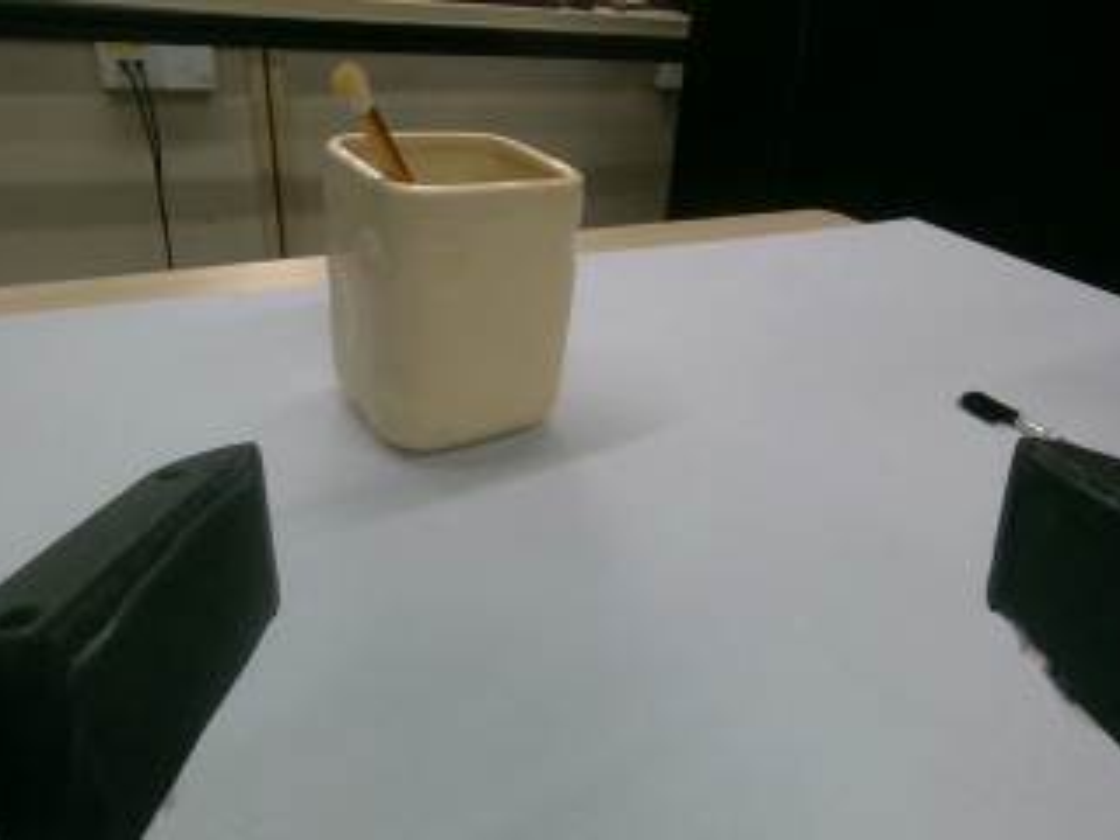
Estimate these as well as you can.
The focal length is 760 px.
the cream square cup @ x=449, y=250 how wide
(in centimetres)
approx. 9.8 centimetres
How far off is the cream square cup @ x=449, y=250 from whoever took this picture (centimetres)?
approx. 26.2 centimetres
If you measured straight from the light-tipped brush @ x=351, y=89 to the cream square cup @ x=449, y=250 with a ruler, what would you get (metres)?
approx. 0.058 metres
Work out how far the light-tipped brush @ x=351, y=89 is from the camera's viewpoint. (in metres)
approx. 0.235 metres
